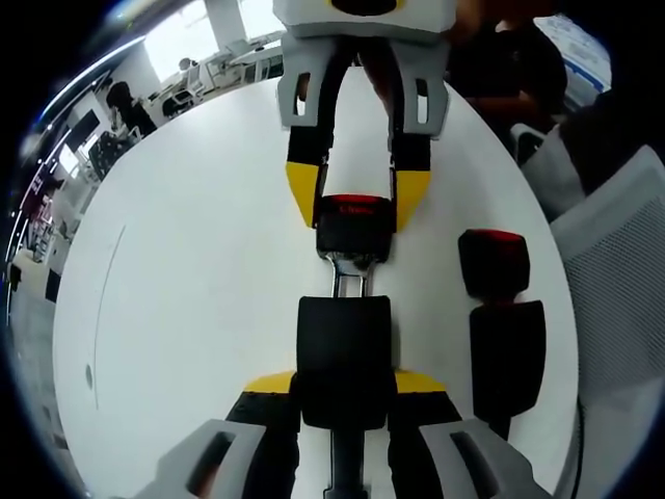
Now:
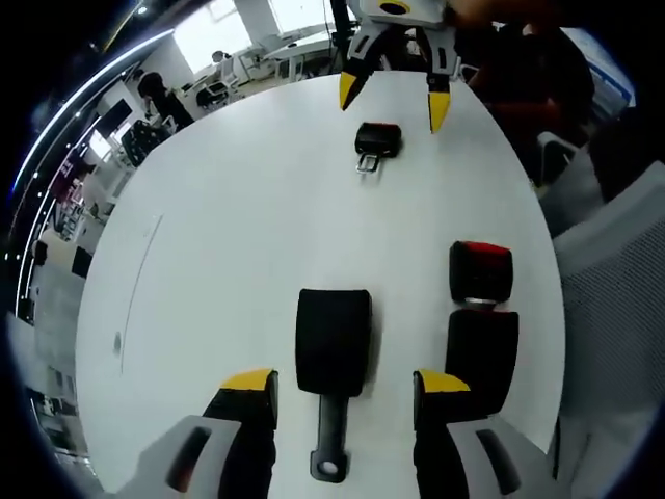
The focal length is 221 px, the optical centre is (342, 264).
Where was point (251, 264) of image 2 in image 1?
[223, 276]
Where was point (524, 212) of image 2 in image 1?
[518, 199]
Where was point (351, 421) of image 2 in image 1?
[368, 452]
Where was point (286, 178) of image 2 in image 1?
[258, 175]
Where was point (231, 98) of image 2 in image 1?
[195, 106]
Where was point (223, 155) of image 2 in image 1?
[188, 158]
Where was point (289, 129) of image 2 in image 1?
[259, 125]
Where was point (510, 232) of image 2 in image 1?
[509, 219]
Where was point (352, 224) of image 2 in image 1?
hidden
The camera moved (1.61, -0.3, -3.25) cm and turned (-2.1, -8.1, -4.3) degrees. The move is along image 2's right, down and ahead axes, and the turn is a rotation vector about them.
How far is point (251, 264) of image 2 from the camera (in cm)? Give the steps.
Same point in image 1: (223, 276)
Lens distortion: too large to triangulate
Depth by eye ≈ 20.5 cm
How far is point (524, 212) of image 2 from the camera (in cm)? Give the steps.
Same point in image 1: (518, 199)
Lens distortion: too large to triangulate
Depth by eye ≈ 17.0 cm
